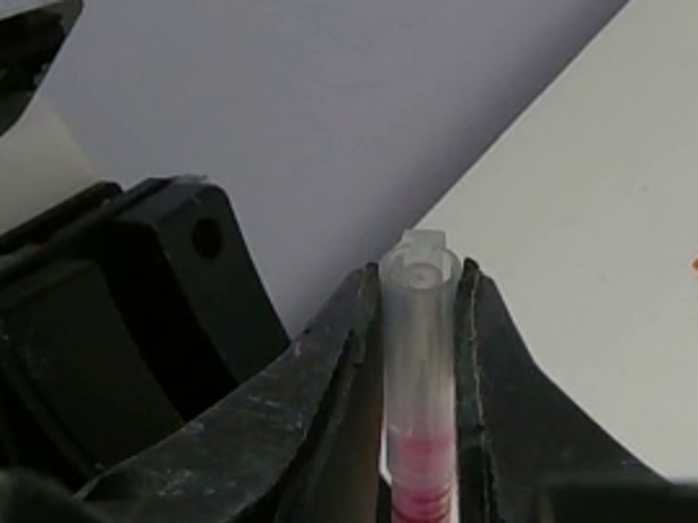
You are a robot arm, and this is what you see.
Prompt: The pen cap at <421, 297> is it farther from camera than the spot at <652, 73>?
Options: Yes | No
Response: No

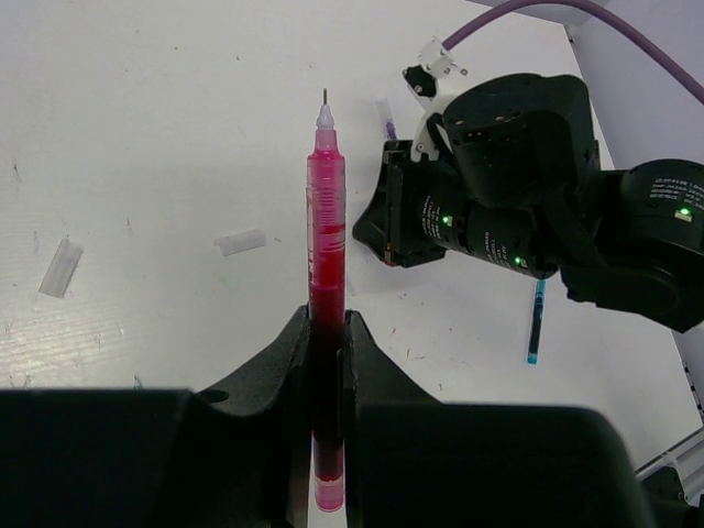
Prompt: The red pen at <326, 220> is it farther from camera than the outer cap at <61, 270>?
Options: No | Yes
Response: No

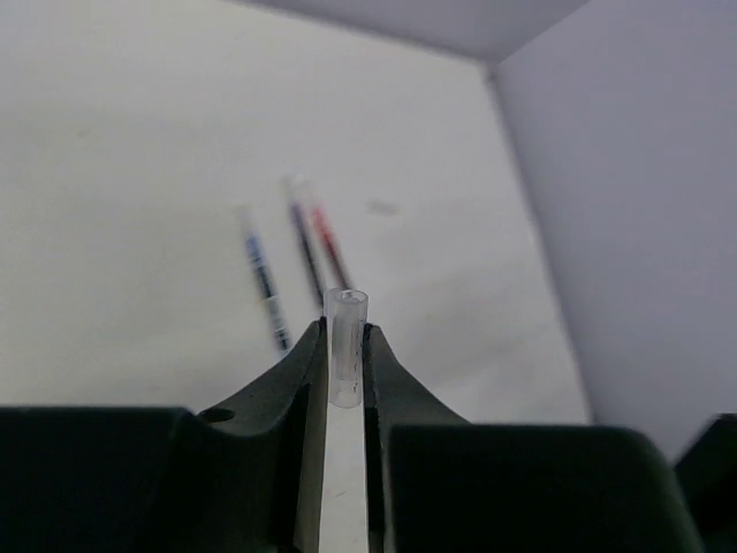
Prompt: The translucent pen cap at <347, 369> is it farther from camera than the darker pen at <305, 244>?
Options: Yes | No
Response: No

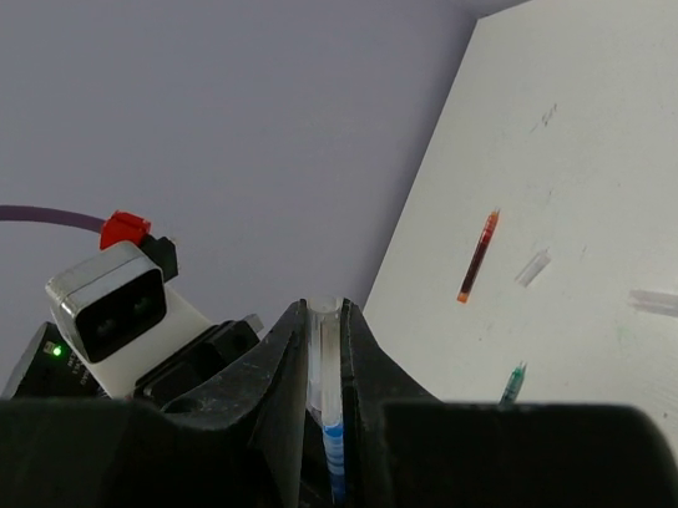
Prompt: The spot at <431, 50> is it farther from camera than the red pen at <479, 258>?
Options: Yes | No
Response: Yes

